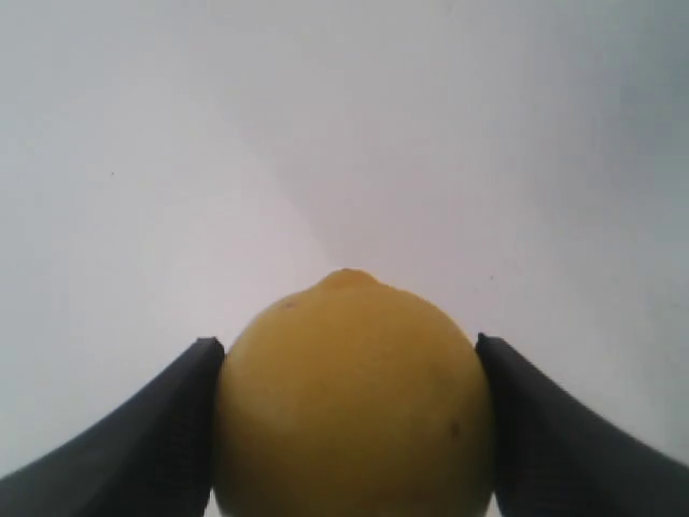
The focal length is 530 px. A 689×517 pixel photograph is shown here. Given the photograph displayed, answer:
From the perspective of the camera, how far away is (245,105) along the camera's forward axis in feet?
0.628

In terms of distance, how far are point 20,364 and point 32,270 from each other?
0.128ft

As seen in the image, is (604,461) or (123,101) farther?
(123,101)

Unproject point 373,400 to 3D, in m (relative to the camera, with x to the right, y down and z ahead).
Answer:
(0.005, 0.027, 0.088)

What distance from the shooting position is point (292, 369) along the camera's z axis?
0.093 meters

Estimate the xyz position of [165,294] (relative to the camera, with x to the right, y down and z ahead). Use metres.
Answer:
(-0.068, 0.023, 0.205)

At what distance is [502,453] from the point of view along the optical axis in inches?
3.87

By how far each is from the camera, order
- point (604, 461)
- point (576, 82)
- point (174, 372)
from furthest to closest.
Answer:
point (576, 82) > point (174, 372) > point (604, 461)

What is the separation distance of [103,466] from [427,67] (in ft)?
0.506

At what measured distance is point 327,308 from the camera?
4.01 inches

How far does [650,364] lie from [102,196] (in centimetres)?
20.9

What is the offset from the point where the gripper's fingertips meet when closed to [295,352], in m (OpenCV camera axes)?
(-0.010, -0.011, -0.025)

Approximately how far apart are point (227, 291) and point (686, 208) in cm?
16.3

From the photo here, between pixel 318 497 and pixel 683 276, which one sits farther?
pixel 683 276

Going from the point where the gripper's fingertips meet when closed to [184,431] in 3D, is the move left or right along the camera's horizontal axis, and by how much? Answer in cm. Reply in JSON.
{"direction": "left", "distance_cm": 2.8}

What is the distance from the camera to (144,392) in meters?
0.091

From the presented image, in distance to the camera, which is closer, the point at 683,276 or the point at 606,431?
the point at 606,431

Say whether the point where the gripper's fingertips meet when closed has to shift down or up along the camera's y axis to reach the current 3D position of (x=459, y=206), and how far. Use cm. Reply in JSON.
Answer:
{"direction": "up", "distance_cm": 4.2}

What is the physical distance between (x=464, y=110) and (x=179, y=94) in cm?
10.3

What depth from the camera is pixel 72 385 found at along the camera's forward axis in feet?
0.700

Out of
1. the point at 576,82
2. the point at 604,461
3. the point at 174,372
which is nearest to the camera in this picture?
the point at 604,461

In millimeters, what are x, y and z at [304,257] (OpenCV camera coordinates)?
(-14, 9, 197)

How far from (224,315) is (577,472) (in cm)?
15.3

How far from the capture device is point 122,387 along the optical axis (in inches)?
8.31

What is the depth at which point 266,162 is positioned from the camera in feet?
0.633

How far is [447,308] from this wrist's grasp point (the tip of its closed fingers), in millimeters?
82

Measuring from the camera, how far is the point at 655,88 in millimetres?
176
